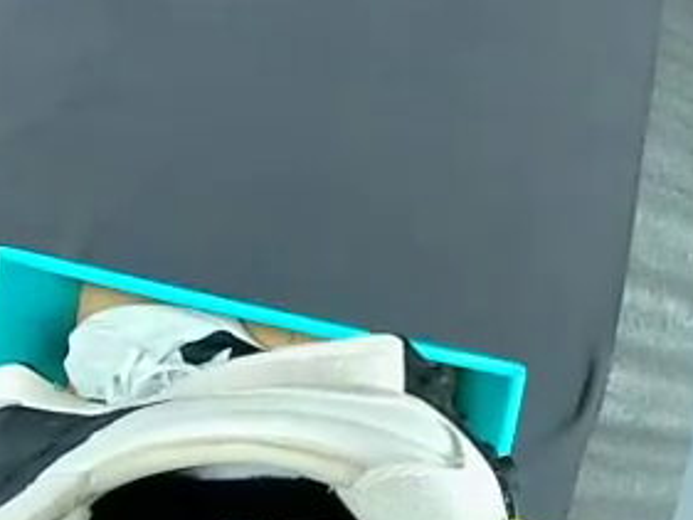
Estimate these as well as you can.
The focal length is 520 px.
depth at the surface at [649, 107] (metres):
0.462
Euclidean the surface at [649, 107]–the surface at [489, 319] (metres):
0.287
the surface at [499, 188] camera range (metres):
0.451
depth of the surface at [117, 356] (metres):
0.366
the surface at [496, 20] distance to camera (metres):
0.473
